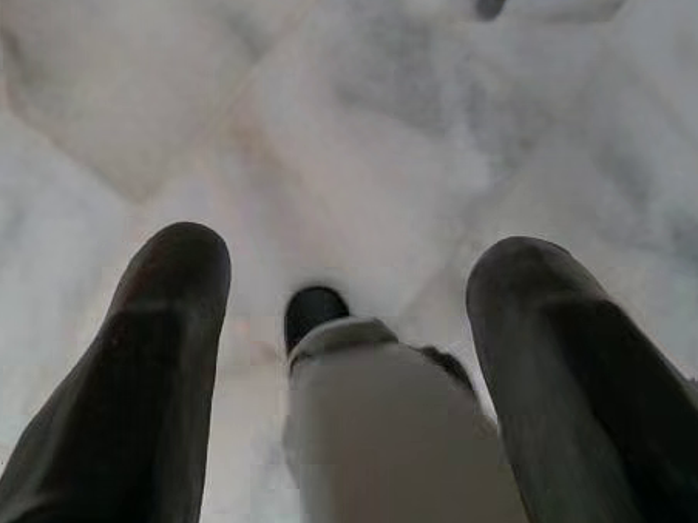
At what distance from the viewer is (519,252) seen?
0.099 meters

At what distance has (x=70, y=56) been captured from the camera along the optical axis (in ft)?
1.917

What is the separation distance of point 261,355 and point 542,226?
0.996 ft

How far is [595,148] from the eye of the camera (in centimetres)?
62.5

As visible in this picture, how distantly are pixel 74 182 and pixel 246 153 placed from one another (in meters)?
0.171

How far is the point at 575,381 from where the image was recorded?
0.228 feet

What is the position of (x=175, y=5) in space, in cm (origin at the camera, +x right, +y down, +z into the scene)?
(-17.0, -25.3, 58.9)

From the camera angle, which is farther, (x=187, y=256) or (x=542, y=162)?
(x=542, y=162)

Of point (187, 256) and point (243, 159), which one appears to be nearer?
point (187, 256)

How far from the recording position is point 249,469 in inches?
23.70

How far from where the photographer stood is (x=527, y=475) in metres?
0.086

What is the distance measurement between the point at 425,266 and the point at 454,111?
154 millimetres

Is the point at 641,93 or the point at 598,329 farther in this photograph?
the point at 641,93

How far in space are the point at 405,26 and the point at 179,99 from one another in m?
0.232

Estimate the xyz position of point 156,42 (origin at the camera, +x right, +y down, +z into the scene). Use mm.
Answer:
(-189, -216, 589)

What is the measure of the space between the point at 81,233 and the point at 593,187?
507 mm

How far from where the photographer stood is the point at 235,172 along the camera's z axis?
599mm

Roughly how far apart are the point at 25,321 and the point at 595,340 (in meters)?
0.621

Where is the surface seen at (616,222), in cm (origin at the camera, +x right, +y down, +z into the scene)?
(26.4, -3.9, 63.0)

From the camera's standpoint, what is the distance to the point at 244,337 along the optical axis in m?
0.603

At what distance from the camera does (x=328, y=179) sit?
1.987ft
